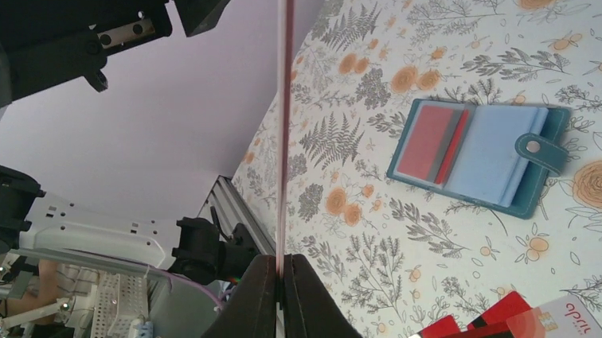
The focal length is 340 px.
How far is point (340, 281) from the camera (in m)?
0.432
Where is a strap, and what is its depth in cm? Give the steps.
Position in the image: (537, 149)
Edge pixels: (518, 139), (564, 165)
Apparent size = sqrt((564 - 518)**2 + (165 - 139)**2) = 53 px
Actual size ~ 4.3 cm
Distance = focal length * actual size / apparent size = 340 * 4.3 / 53 = 27.6 cm
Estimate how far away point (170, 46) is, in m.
0.717
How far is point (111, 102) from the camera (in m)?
0.711
